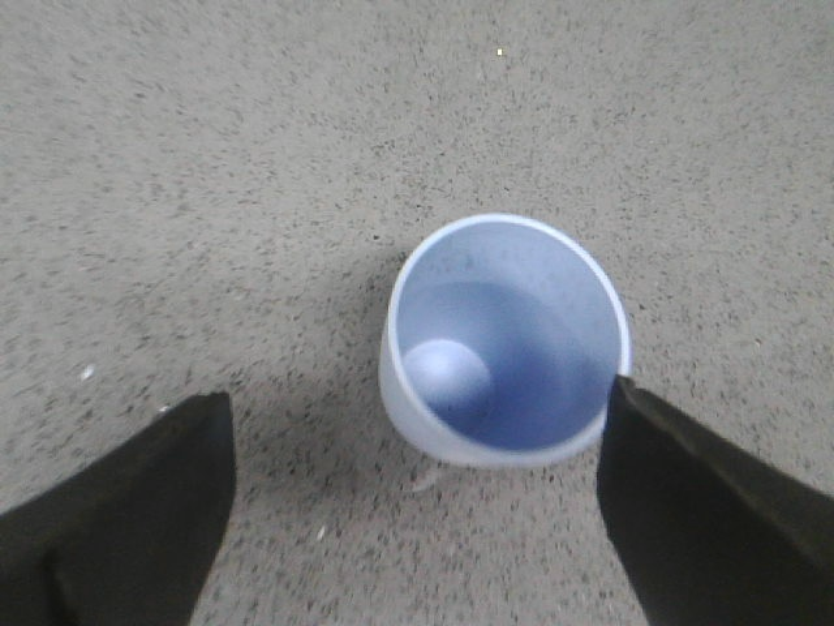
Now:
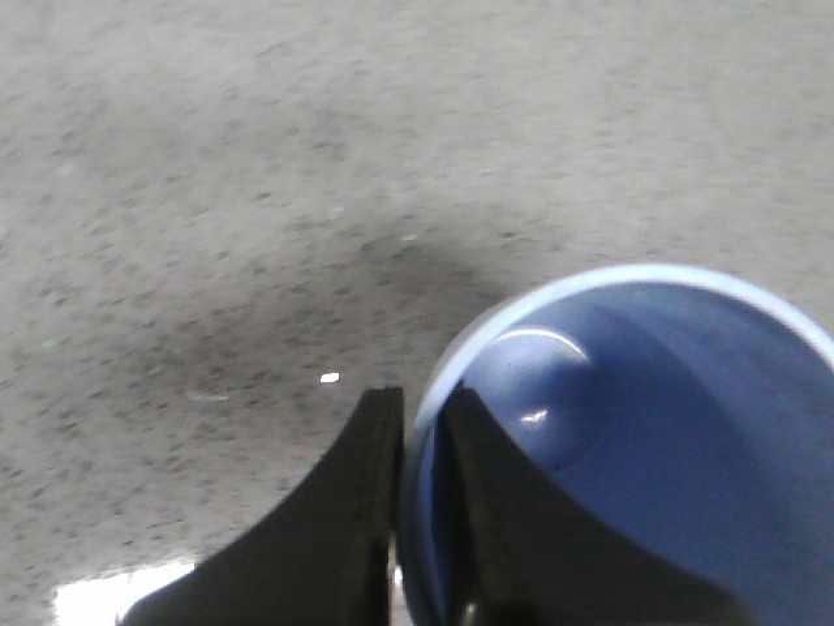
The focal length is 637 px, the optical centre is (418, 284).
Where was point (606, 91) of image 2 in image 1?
[627, 182]
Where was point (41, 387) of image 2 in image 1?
[221, 354]
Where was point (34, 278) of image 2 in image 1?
[224, 281]
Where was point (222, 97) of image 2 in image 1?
[354, 172]
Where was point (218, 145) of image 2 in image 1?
[350, 203]
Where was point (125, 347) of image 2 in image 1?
[279, 332]
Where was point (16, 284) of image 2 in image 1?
[212, 284]
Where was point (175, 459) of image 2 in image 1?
[307, 413]
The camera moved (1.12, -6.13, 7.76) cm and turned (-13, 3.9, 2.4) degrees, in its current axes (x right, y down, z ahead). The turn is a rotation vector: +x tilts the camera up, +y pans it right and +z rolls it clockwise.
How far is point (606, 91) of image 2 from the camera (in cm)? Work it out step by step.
In image 1: (627, 182)
Lens distortion: small
Without the rotation = (627, 182) rotated by (13, -3.9, -2.4) degrees = (584, 21)
Disparity in y = 21 - 91 = -70 px
Pixels from centre = 21 - 284 = -263 px
Depth = (focal length × move down - pixels from centre × move ahead) / disparity = (637 × (-6.13) - (-263) × 7.76) / (-70) = (-3904.81 - (-2040.88)) / (-70) = -1863.93 / (-70) = 26.6 cm
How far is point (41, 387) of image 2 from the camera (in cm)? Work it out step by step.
In image 1: (221, 354)
Lens distortion: small
Without the rotation = (221, 354) rotated by (13, -3.9, -2.4) degrees = (173, 218)
Disparity in y = 218 - 387 = -169 px
Pixels from centre = 218 - 284 = -66 px
Depth = (focal length × move down - pixels from centre × move ahead) / disparity = (637 × (-6.13) - (-66) × 7.76) / (-169) = (-3904.81 - (-512.16)) / (-169) = -3392.65 / (-169) = 20.1 cm
